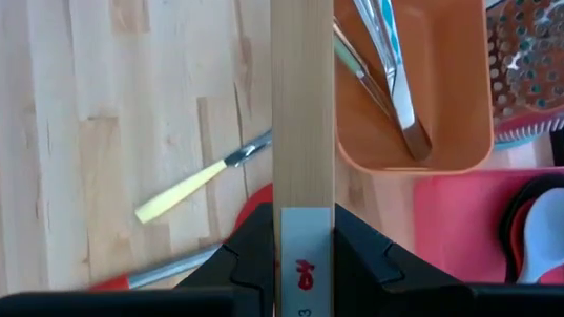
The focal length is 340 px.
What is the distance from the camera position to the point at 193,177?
0.372 metres

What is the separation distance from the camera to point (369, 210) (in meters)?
0.386

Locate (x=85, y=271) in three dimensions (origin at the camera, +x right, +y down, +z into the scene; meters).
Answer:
(-0.212, 0.122, 0.358)

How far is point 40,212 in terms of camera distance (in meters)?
0.359

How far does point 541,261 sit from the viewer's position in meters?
0.344

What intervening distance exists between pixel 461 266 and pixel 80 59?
485 millimetres

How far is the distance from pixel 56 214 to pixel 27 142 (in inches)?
3.37

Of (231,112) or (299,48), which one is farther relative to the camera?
(231,112)

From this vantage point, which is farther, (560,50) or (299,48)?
(560,50)

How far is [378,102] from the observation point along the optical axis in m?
0.361

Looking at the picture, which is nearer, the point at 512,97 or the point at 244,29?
the point at 512,97

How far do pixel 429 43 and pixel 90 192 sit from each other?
41.2cm

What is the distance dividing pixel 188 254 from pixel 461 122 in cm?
31.6

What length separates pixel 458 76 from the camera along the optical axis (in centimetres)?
35.5

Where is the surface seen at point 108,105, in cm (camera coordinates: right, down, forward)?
(-19.2, -5.9, 37.2)

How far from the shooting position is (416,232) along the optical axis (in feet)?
1.269

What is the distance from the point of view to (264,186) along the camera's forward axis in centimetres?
37.9
